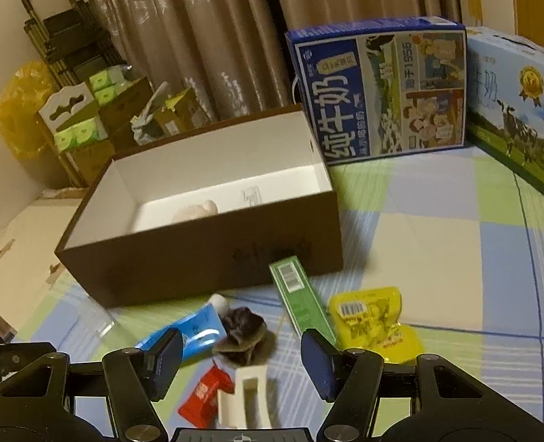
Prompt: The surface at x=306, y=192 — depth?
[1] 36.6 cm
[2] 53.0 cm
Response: 2

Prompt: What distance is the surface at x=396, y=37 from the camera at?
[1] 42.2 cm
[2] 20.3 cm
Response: 1

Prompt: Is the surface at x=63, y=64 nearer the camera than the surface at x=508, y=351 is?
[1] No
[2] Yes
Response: 1

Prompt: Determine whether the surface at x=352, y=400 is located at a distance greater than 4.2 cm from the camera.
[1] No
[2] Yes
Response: 2

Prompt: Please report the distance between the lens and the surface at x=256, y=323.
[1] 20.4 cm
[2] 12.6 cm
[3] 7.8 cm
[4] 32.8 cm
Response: 4

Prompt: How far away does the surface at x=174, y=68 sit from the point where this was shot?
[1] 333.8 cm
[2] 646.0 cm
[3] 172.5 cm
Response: 3

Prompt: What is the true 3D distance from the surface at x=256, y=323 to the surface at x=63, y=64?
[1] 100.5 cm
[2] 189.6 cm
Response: 2

